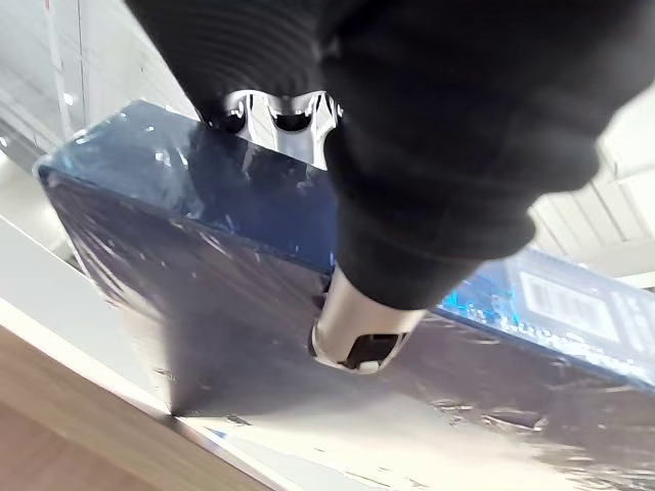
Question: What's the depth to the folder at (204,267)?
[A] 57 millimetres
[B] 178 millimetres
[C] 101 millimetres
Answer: C

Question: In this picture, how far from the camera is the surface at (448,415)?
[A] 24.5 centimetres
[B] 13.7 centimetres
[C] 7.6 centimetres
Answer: B

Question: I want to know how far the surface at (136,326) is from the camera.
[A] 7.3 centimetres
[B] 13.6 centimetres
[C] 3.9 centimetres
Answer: B

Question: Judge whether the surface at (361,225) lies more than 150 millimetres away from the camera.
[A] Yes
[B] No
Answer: B

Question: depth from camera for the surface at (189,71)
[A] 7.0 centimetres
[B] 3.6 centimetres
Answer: A

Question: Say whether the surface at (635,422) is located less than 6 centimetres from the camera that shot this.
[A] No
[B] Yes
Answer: A

